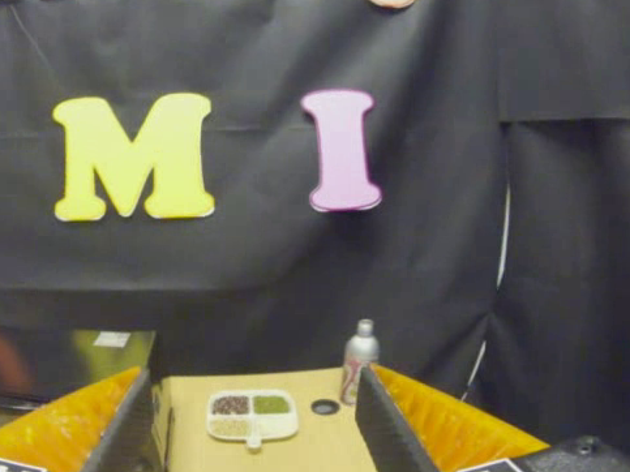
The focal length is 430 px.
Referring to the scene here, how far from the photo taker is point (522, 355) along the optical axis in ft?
2.922

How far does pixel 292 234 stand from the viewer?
881 mm

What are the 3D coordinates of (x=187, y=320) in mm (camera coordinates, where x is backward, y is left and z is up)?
(-858, 272, -211)

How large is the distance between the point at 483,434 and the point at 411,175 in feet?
2.915

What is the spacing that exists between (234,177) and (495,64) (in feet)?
2.442

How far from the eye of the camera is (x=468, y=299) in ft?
3.302

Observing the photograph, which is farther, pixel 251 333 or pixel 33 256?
pixel 251 333

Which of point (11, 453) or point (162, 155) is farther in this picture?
point (162, 155)

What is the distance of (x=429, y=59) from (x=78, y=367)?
3.325 ft

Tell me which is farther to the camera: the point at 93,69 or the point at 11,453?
the point at 93,69

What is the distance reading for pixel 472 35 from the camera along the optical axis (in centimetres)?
91.1

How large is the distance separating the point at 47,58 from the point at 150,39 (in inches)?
9.71

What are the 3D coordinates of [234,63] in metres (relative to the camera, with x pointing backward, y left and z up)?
(-0.830, 0.167, 0.431)

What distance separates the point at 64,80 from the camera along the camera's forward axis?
729mm

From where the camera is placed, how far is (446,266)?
3.182 feet

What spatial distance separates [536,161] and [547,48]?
0.300 meters

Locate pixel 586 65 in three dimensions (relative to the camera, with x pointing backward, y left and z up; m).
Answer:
(-0.664, -0.589, 0.380)

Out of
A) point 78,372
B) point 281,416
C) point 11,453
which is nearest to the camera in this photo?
point 11,453

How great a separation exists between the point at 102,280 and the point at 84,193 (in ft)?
0.709

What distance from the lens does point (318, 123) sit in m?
0.865

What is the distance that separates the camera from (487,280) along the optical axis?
1.003 meters

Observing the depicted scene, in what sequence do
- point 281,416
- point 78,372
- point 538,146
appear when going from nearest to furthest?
point 78,372 < point 281,416 < point 538,146

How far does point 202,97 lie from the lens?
2.683 ft
